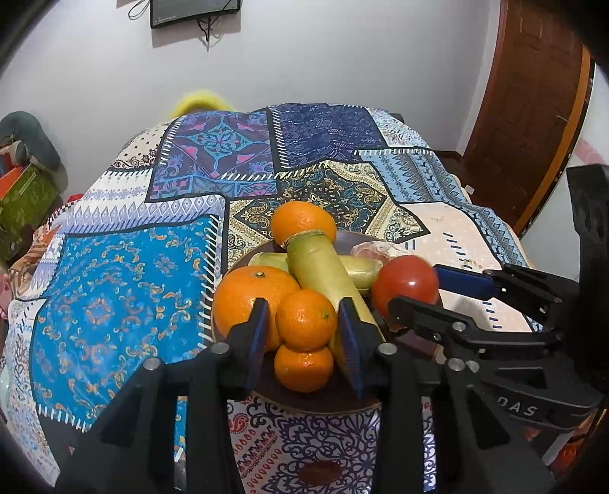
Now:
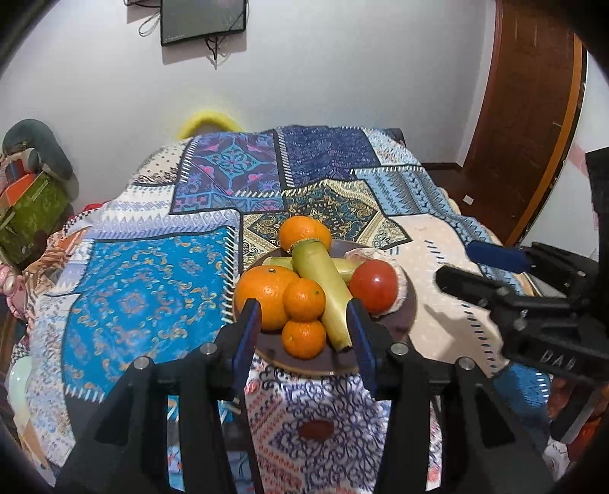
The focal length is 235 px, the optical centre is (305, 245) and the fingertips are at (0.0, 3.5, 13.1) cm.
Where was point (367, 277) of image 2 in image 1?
[401, 278]
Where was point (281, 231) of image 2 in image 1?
[274, 220]
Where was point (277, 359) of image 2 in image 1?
[269, 394]
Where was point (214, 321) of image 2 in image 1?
[189, 336]
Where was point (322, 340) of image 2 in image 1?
[329, 370]
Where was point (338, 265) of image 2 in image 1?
[347, 265]
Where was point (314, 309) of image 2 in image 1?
[320, 336]
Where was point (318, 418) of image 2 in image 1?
[322, 458]
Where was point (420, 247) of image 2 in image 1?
[438, 240]
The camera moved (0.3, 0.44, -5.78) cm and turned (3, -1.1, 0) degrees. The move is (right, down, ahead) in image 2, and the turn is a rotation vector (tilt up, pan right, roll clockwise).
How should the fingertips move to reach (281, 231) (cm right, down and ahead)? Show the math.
Same point in image 1: (274, 220)
Lens distortion: small
Corrected for the turn = (274, 220) rotated by (-3, 1.1, 0) degrees = (279, 232)
Disparity in x = 279 - 281 = -2 px, too small to triangulate
Depth by eye ~ 27.4 cm
Right of the camera = (x - centre x) * depth / focal length = (281 - 305) * 27.4 / 235 = -2.8 cm
Down from the camera = (y - centre y) * depth / focal length = (231 - 245) * 27.4 / 235 = -1.6 cm
From the fingertips = (right, down, depth) - fingertips = (-2.8, -1.6, 27.4) - (0.0, 3.5, 13.1) = (-2.8, -5.1, 14.3) cm
Would the fingertips close on that exact spot? no
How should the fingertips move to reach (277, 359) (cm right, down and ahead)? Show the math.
Same point in image 1: (269, 394)
Lens distortion: too large to triangulate
Depth by eye ~ 17.8 cm
Right of the camera ~ -2.3 cm
Down from the camera ~ 9.5 cm
From the fingertips = (right, down, depth) - fingertips = (-2.3, 9.5, 17.8) - (0.0, 3.5, 13.1) = (-2.3, 6.0, 4.7) cm
Would the fingertips close on that exact spot? no
